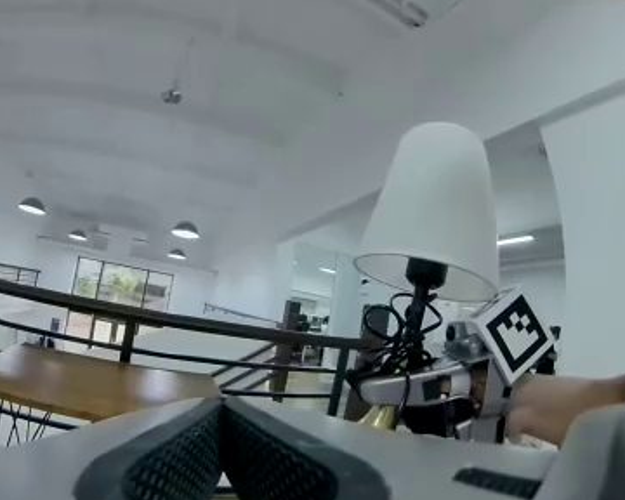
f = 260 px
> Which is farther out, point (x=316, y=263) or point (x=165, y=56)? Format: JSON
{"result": "point (x=316, y=263)"}
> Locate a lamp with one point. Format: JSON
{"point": [436, 210]}
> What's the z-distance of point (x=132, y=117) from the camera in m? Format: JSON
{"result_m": 2.99}
